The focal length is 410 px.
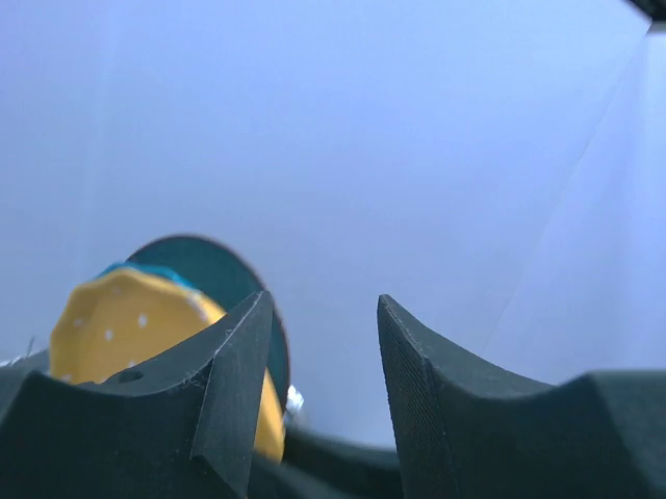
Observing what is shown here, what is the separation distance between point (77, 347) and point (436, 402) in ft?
1.070

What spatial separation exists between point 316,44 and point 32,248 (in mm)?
399

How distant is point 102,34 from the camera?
15.35 inches

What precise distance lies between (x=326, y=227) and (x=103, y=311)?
0.363 meters

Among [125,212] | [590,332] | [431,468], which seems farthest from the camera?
[590,332]

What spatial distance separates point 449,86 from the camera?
608mm

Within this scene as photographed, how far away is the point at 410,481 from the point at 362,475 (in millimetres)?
145

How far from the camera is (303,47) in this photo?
0.486 metres

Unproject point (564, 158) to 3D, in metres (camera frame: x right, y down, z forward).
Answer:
(0.470, -0.186, 0.792)

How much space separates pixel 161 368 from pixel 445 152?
0.645 m

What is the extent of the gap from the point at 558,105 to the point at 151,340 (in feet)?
2.532

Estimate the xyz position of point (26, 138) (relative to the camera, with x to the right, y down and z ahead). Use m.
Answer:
(-0.291, -0.112, 0.394)

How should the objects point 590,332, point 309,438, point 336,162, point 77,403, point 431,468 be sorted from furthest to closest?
point 590,332
point 336,162
point 309,438
point 431,468
point 77,403

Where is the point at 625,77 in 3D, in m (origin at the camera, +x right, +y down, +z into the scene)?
(0.559, -0.327, 0.748)

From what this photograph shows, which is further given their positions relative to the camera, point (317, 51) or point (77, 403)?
point (317, 51)

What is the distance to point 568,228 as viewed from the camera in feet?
2.647

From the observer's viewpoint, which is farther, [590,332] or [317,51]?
[590,332]

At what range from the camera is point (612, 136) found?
755 millimetres

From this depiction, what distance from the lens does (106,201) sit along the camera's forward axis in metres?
0.452

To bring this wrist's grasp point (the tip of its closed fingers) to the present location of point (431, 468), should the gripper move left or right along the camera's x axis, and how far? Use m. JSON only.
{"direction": "right", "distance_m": 0.020}

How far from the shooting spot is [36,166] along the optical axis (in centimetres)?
40.7

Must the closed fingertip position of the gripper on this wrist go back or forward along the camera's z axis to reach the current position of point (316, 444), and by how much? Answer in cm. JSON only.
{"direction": "forward", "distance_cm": 8.3}

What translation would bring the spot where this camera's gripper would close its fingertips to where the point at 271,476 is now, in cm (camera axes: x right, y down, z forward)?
(-2.6, 9.5, 5.6)

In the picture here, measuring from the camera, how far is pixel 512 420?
0.046m

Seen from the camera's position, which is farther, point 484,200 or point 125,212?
point 484,200

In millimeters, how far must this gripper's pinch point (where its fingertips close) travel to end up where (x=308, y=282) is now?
487

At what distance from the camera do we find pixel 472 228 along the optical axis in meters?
0.756
